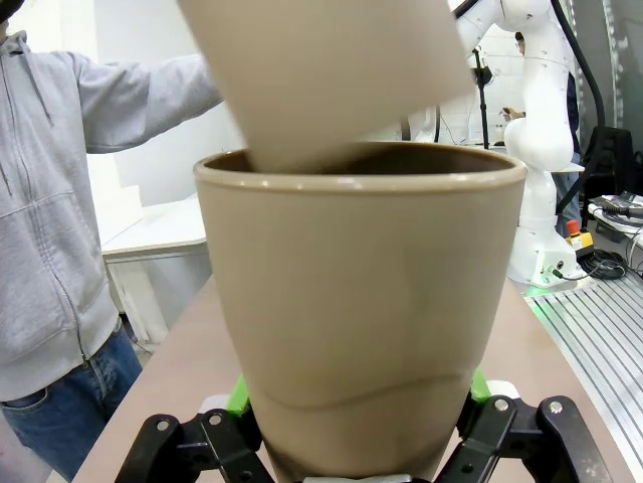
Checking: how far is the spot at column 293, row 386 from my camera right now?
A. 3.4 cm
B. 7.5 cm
B
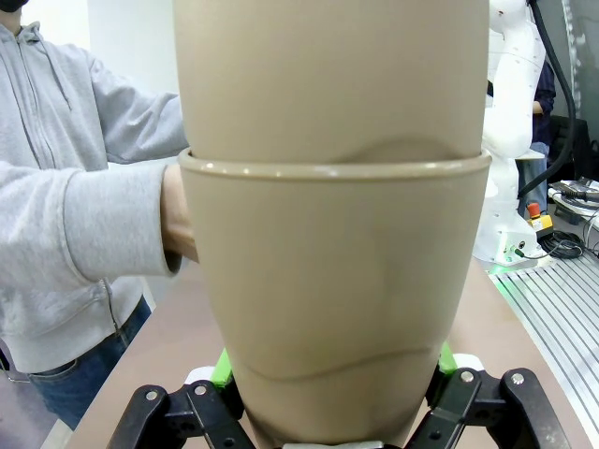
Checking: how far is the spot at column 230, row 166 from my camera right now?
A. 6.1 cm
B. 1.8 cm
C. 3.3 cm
A
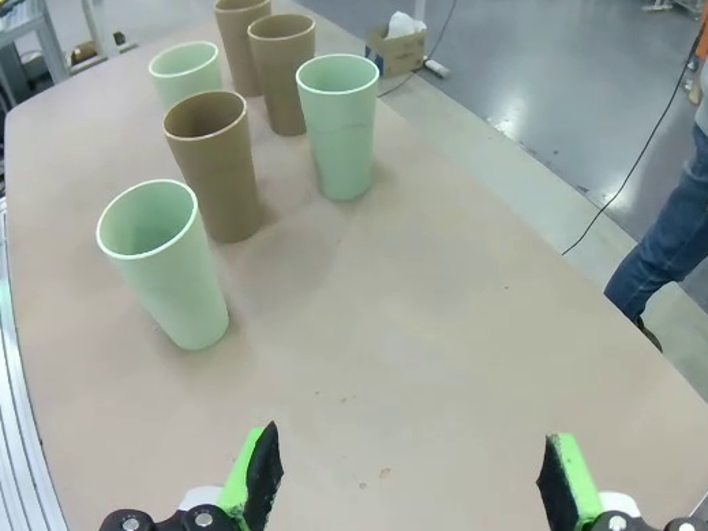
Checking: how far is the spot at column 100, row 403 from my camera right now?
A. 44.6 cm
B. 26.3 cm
A
